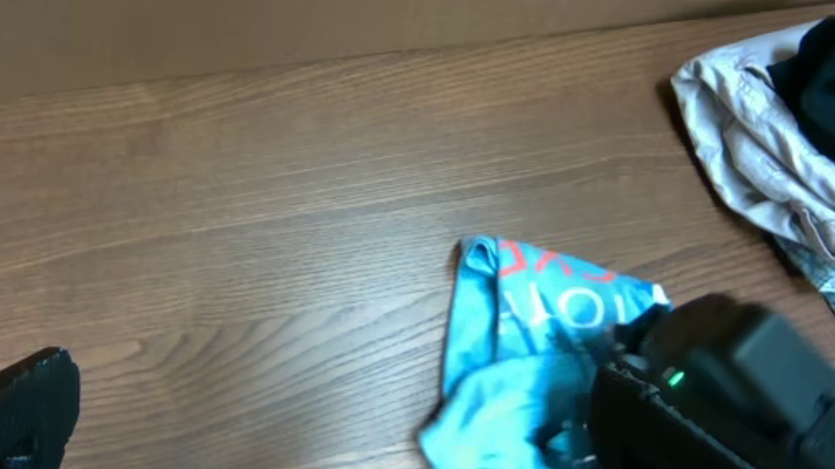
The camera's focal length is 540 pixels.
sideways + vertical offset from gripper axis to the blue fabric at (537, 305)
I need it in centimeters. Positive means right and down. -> 17.5, 22.9
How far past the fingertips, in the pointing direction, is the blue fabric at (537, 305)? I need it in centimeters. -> 30.9
